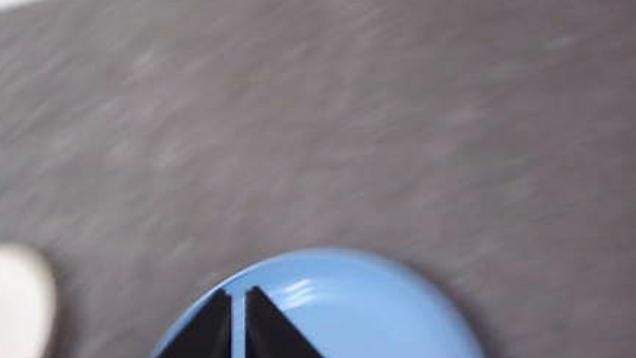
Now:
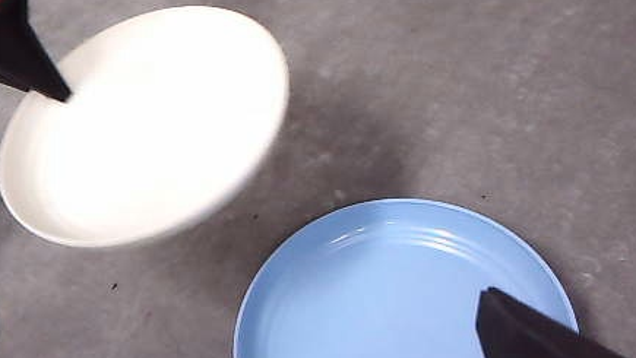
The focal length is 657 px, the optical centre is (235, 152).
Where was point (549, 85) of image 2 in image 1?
[370, 106]
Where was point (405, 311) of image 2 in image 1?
out of view
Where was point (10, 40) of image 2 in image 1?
moved
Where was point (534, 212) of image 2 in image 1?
[394, 231]
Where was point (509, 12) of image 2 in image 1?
[317, 53]
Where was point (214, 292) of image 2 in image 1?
out of view
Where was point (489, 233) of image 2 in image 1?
[355, 266]
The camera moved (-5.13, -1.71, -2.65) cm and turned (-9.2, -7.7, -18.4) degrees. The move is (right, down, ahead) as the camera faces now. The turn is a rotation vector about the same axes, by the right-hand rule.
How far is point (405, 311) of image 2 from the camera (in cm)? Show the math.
Same point in image 1: out of view, so can't triangulate
Depth ≈ 41.9 cm
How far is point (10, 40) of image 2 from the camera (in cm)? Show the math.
Same point in image 1: it moved, so can't triangulate
Depth ≈ 40.5 cm
